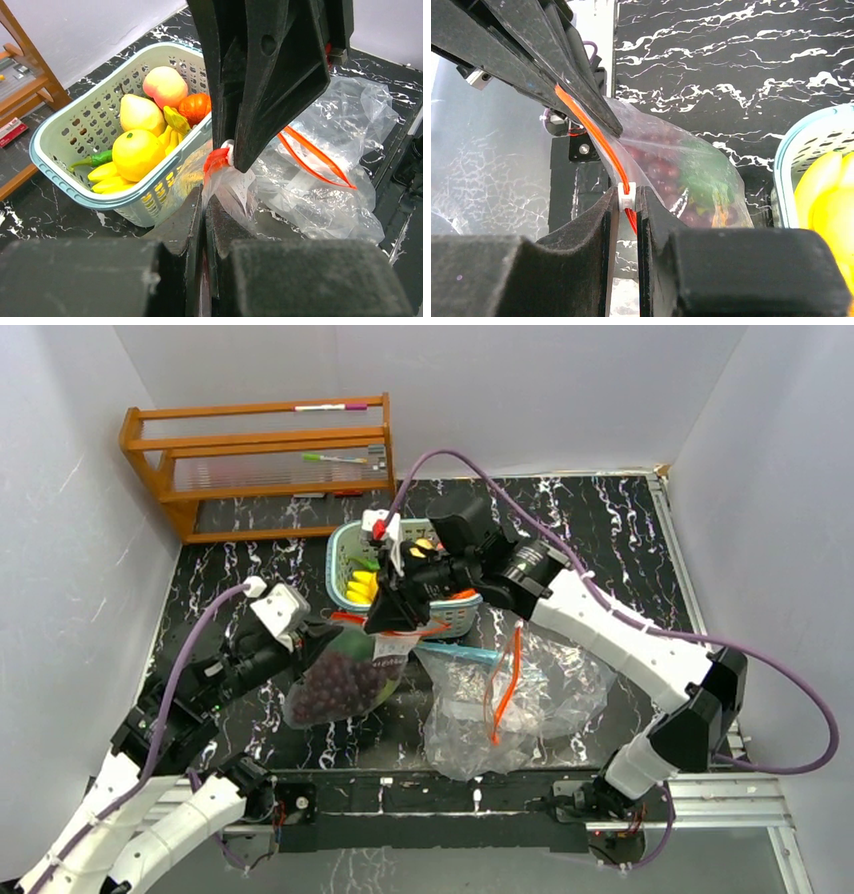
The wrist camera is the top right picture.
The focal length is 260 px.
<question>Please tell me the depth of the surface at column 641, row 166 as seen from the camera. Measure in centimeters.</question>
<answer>16 centimeters.</answer>
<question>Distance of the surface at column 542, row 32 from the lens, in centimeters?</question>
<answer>11 centimeters.</answer>
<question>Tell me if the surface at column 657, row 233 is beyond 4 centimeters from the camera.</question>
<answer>Yes.</answer>
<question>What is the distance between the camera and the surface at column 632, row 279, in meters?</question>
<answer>0.41 meters.</answer>
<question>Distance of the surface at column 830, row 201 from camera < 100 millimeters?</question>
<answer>No.</answer>
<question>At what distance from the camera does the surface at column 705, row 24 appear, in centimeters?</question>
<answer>50 centimeters.</answer>
